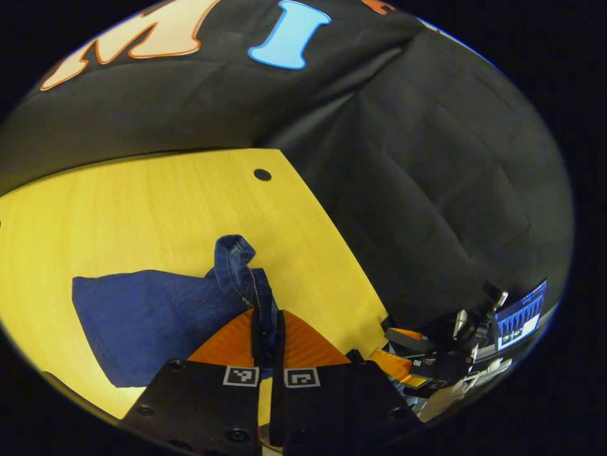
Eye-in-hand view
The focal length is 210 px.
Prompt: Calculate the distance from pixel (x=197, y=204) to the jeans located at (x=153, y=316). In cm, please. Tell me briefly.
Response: Just about 27.7 cm.

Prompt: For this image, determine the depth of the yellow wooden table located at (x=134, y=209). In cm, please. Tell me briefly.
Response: Depth: 28.8 cm.

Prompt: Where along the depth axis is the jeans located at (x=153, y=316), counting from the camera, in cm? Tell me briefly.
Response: Approximately 17.0 cm.

